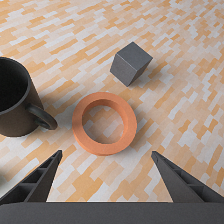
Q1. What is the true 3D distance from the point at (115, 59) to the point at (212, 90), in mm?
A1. Roughly 245 mm.

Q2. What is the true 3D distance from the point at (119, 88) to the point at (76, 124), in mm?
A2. Roughly 121 mm.

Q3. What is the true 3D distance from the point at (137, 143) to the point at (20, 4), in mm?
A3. Roughly 400 mm.

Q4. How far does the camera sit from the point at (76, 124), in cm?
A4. Roughly 21.4 cm.

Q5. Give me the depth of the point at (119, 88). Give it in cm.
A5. Roughly 29.0 cm.

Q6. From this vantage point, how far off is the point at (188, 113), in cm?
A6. Roughly 30.7 cm.

